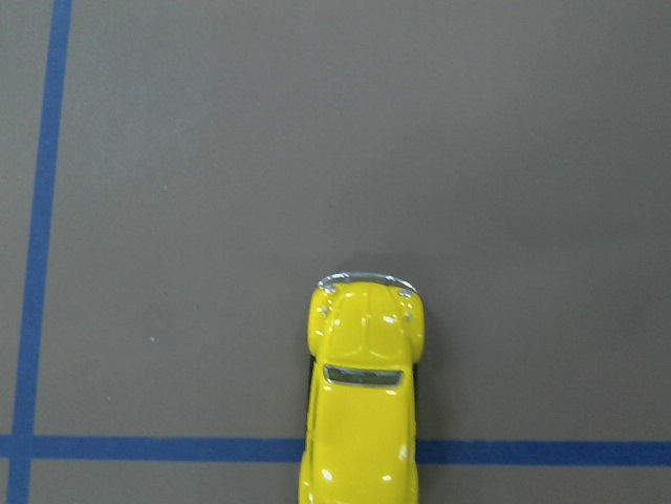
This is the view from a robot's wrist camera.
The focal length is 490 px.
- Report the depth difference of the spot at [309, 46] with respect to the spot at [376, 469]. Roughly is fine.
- 7 cm
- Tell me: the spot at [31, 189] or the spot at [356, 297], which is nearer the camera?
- the spot at [356, 297]
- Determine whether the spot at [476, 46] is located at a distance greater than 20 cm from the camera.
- yes
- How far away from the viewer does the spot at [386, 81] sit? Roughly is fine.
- 24 cm
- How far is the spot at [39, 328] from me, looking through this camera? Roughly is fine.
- 23 cm
